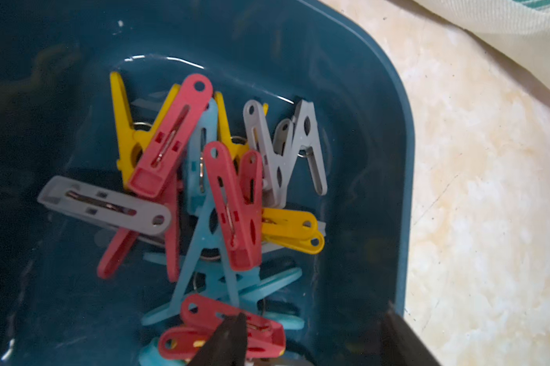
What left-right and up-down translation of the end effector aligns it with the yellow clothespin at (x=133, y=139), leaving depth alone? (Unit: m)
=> Left by 0.09 m, up by 0.05 m
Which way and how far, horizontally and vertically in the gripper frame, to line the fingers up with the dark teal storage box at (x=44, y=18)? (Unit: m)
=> Left by 0.10 m, up by 0.09 m
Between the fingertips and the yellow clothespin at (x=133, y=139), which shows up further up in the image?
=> The yellow clothespin at (x=133, y=139)
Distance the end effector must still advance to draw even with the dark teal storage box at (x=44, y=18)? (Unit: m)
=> 0.05 m
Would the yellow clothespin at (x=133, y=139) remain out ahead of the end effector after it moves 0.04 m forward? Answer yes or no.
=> Yes
